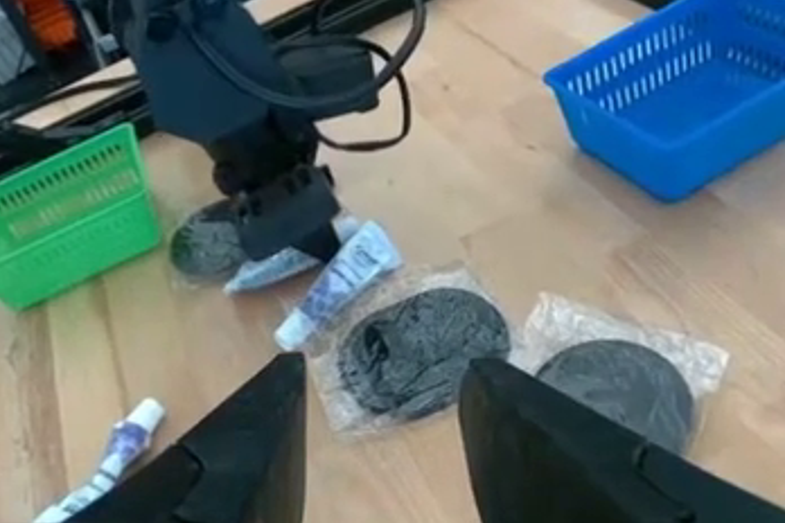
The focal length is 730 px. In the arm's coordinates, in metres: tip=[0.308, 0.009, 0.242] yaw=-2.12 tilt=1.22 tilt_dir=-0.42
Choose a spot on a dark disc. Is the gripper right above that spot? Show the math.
Dark disc: pixel (614, 375)
Where the gripper would land: below the image
Error right in the image ≈ 0.065 m
Error up in the image ≈ 0.165 m
Image right, in the arm's axes = (cos(yaw), sin(yaw)) = (cos(-2.12), sin(-2.12)) = (-0.522, -0.853)
Image up, in the arm's axes = (-sin(yaw), cos(yaw)) = (0.853, -0.522)
Move = error right × image right + error up × image up = 0.065 × (-0.522, -0.853) + 0.165 × (0.853, -0.522) = (0.107, -0.142) m
Goal = tip + move = (0.308, 0.009) + (0.107, -0.142) = (0.415, -0.133) m
Distance to move = √(0.107² + (-0.142)²) = 0.178 m
Lined up (within 0.02 m)? 0.178 ≥ 0.02, so no
